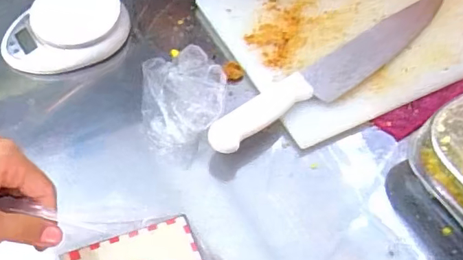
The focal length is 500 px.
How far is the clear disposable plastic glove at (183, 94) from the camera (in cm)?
55.9
